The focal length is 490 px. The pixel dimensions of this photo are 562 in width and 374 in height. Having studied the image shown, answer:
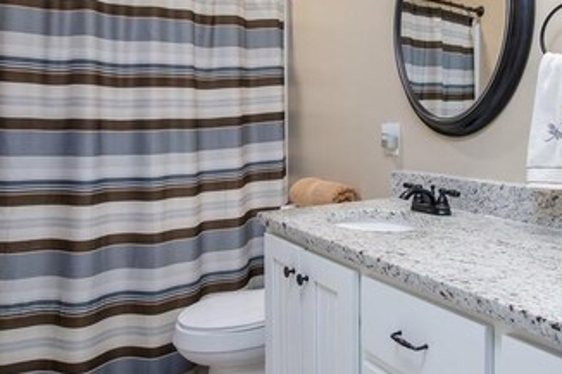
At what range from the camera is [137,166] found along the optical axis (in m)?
2.23

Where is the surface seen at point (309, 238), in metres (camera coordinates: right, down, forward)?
(0.08, 0.13, 1.30)

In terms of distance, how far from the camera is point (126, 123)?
2192 mm

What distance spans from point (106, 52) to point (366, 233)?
146cm

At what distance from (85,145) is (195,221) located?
22.2 inches

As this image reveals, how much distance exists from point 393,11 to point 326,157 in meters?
0.79

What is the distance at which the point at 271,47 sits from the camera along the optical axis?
242 centimetres

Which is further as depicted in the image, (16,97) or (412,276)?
(16,97)

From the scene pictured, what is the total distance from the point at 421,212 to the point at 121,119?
134 cm

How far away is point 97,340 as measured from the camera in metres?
2.25

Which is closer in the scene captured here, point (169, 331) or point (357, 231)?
point (357, 231)

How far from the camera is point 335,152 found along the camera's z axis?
2252 millimetres

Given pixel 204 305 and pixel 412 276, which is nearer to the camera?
pixel 412 276

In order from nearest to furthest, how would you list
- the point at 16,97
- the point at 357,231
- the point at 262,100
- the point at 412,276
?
the point at 412,276 → the point at 357,231 → the point at 16,97 → the point at 262,100

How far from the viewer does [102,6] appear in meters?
2.12

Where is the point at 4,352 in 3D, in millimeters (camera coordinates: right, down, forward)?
(-1038, 618, 2176)

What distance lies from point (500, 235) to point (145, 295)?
161cm

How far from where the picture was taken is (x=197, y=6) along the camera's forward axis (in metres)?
2.26

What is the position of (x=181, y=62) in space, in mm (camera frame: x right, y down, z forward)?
(-433, -570, 2245)

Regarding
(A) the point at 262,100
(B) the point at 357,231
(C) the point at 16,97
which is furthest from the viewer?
(A) the point at 262,100

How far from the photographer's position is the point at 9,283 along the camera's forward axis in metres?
2.13

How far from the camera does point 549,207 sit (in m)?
1.25

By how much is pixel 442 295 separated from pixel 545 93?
0.65 m
